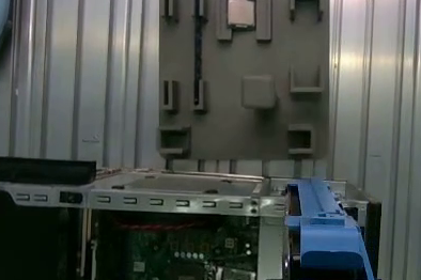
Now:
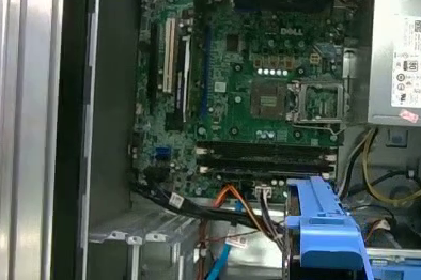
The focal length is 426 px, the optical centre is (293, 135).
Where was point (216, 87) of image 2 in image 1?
[135, 266]
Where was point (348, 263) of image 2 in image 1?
on the gripper
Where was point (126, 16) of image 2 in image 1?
[38, 215]
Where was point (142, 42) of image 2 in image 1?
[62, 222]
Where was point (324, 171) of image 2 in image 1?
out of view
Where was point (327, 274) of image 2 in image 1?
moved
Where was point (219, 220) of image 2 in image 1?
out of view
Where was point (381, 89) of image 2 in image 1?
out of view
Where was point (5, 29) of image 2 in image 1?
out of view
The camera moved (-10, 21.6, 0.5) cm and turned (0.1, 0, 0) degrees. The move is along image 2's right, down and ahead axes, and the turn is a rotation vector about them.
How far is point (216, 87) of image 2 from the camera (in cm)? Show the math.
In image 1: (135, 266)
Lens distortion: small
Corrected for the turn = (135, 266) rotated by (-0.1, 0, 0) degrees = (135, 267)
Parallax in y = 267 - 87 = 180 px
Pixels from centre = 267 - 135 = 132 px
Depth = (focal length * move down - pixels from centre * move ahead) / parallax = (426 * 21.6 - 132 * 0.5) / 180 = (9201.6 - 66) / 180 = 9135.6 / 180 = 50.8 cm
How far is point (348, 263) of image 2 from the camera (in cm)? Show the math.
In image 1: it moves with the camera, so can't triangulate
Depth: about 11.6 cm
